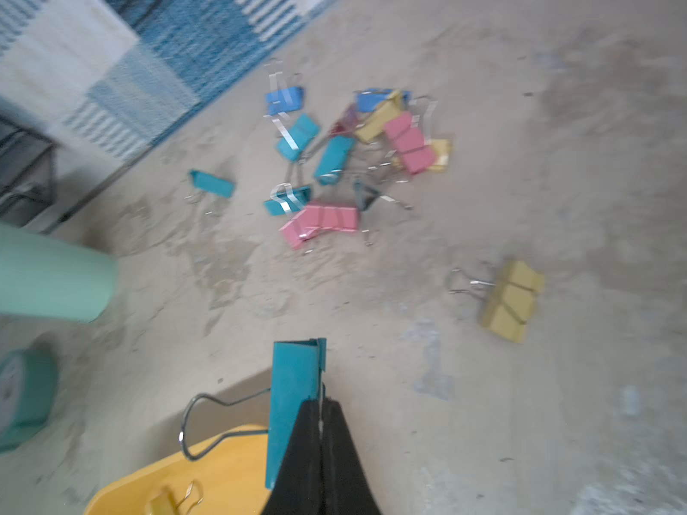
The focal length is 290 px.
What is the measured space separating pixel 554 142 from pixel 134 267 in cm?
52.9

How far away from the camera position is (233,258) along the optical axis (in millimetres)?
347

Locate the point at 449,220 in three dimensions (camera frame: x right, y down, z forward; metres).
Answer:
(0.093, -0.031, 0.265)

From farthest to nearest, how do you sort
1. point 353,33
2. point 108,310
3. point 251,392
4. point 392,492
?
point 108,310 → point 353,33 → point 251,392 → point 392,492

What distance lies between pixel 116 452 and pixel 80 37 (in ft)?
1.686

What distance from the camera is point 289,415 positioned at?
0.095 metres

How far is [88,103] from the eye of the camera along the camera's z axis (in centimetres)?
43.2

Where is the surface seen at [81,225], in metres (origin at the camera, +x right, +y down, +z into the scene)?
(-0.505, -0.057, 0.515)

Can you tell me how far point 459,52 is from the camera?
12.20 inches

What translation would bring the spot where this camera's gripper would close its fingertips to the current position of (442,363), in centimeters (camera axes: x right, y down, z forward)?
(8.4, 2.8, 14.1)

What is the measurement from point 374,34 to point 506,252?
29.6 cm

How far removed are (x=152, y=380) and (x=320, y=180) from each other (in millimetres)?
308

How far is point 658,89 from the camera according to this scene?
0.778 feet

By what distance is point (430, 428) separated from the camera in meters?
0.226

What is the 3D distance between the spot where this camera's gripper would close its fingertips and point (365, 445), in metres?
0.173

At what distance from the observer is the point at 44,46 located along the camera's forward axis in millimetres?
361

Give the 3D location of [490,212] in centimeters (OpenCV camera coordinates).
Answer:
(12.2, -3.5, 25.5)

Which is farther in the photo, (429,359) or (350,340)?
(350,340)

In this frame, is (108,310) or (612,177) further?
(108,310)

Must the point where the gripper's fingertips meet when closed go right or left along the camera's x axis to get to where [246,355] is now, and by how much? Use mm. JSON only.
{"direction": "left", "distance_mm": 97}

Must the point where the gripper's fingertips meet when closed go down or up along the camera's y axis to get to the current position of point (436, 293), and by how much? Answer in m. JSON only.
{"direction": "up", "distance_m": 0.022}

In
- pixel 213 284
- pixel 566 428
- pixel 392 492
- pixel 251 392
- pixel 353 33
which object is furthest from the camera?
pixel 353 33

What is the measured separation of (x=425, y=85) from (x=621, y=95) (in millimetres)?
157

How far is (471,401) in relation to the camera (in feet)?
0.729

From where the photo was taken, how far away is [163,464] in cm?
22.5

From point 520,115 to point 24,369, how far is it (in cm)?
69.5
